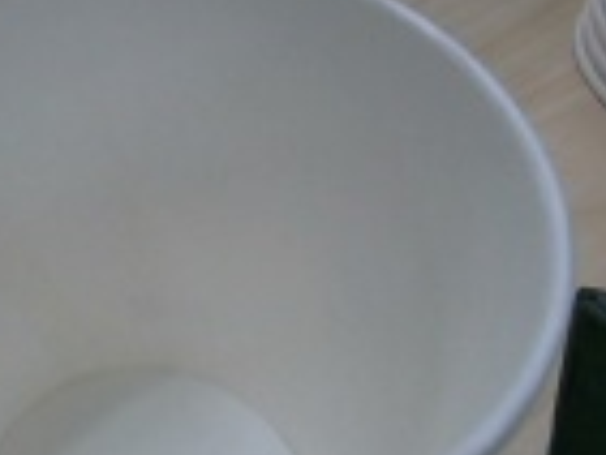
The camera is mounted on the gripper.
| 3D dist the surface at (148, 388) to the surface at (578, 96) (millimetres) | 136 |
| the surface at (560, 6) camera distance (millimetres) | 256 |
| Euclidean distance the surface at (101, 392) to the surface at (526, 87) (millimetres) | 135 |
